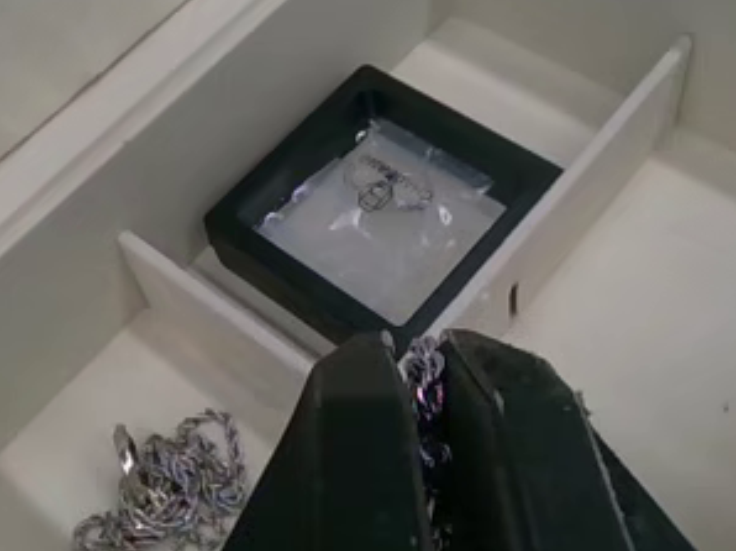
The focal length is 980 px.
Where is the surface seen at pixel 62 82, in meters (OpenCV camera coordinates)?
(-0.073, -0.046, 0.228)

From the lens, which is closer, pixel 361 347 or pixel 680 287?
pixel 361 347

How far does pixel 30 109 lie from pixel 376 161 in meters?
0.092

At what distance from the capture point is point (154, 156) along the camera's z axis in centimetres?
22.8

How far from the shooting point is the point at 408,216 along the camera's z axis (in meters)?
0.256

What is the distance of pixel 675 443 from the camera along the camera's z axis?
227 mm

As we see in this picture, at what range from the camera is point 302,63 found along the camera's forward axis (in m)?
0.255

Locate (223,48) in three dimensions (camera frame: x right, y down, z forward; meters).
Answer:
(-0.035, -0.055, 0.231)

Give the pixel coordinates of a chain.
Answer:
(146, 507)

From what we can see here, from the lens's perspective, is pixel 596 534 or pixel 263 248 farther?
pixel 263 248

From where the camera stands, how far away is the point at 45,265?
218 millimetres

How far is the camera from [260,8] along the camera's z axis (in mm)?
237

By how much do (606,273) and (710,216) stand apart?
3.3cm

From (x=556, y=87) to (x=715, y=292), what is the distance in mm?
77

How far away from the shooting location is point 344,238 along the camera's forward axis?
0.834 ft

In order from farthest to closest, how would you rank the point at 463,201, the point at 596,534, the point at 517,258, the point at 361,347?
1. the point at 463,201
2. the point at 517,258
3. the point at 361,347
4. the point at 596,534

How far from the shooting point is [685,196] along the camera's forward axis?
0.261 m
